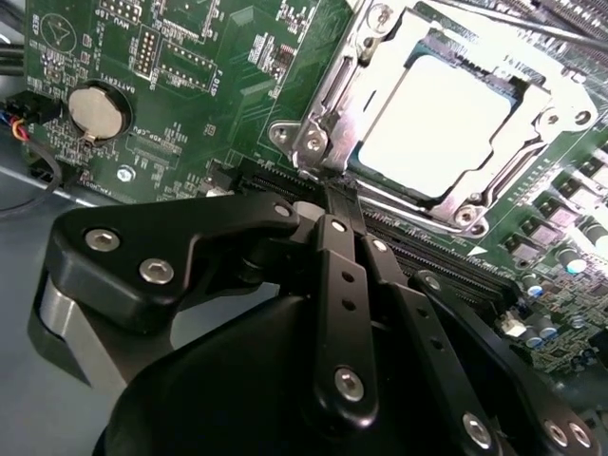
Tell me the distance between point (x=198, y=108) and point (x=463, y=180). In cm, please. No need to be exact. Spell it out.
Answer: Eleven centimetres.
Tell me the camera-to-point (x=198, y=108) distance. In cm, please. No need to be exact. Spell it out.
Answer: Fourteen centimetres.
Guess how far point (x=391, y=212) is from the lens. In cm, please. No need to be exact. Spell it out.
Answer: Sixteen centimetres.
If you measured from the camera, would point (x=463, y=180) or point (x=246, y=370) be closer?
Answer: Point (x=246, y=370).
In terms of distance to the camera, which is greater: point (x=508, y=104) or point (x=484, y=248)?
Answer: Point (x=484, y=248).
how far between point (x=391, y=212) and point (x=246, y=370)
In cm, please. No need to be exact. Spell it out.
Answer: Eleven centimetres.
